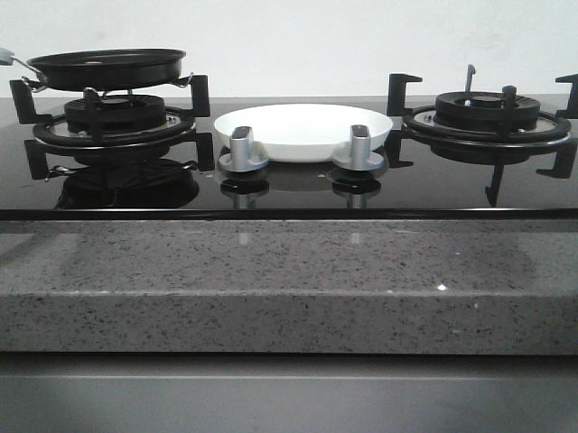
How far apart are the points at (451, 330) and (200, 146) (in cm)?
40.0
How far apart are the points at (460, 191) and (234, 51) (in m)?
0.490
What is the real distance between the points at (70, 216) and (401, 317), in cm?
23.5
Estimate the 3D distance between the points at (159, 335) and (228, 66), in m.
0.621
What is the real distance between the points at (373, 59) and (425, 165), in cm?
21.6
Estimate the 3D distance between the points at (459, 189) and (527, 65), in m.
0.241
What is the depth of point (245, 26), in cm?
74.9
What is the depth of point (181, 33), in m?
0.755
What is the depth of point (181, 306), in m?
0.237
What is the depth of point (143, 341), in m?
0.247
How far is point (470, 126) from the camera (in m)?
0.479
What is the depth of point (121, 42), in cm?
76.4
